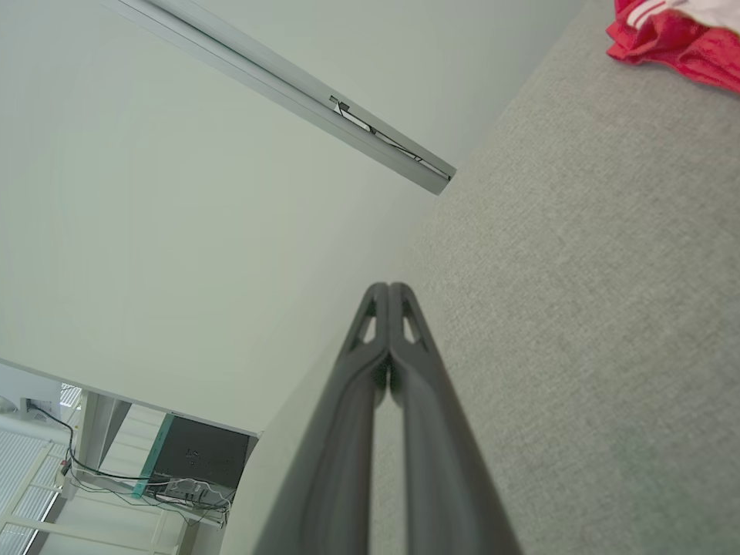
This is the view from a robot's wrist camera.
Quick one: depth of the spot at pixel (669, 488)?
120 mm
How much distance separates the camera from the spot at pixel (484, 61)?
569 mm
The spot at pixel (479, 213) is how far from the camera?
300 mm
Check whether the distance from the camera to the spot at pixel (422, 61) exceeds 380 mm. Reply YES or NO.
YES
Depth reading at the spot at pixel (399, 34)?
551 mm
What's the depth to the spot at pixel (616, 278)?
165 mm
